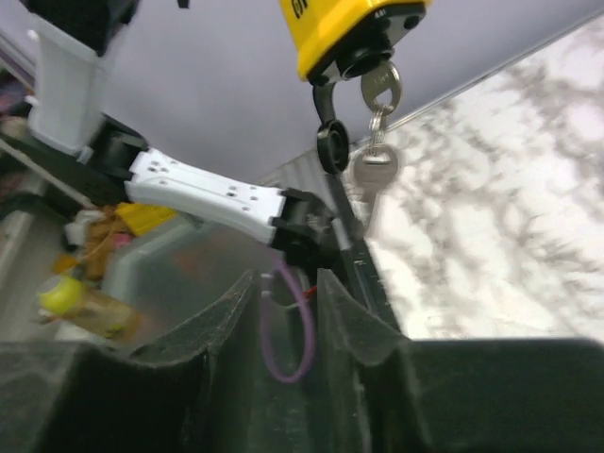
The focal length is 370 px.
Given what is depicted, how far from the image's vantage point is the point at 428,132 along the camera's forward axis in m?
0.651

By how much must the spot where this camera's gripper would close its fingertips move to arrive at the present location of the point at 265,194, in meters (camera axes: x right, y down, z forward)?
(-0.045, -0.064, 0.342)

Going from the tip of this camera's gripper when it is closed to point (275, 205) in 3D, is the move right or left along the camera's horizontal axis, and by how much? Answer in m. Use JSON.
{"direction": "left", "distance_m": 0.032}

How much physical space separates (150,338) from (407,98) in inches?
26.58

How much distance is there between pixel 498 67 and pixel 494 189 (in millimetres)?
282

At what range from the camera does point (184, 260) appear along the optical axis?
0.784 meters

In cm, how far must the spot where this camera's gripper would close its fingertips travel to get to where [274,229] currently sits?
33.3

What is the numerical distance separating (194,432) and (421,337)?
17.31 inches

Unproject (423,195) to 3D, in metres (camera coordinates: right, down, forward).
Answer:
(0.186, -0.051, 0.579)

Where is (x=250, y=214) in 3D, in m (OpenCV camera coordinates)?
(-0.069, -0.018, 0.476)

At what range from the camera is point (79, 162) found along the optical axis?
0.430m

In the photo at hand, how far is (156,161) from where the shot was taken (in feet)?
1.558

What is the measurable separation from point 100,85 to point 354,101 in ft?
1.553

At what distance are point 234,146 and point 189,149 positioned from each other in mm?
88

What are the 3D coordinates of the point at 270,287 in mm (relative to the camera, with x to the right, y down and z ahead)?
(-57, 99, 622)

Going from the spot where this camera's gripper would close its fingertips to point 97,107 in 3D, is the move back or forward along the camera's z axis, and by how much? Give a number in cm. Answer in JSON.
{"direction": "forward", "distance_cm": 24.2}

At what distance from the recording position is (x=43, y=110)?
0.381m

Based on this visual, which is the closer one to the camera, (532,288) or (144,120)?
(532,288)

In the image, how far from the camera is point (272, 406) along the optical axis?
500 millimetres

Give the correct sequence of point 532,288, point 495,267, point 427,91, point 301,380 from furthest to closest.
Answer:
point 427,91 > point 301,380 > point 495,267 > point 532,288

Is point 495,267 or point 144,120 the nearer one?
point 495,267

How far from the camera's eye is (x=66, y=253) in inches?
101.05

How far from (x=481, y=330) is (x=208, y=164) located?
576 mm

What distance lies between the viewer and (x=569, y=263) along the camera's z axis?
0.424 m

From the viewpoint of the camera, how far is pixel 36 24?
0.289 metres

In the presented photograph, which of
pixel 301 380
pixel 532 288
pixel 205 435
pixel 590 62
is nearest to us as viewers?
pixel 205 435
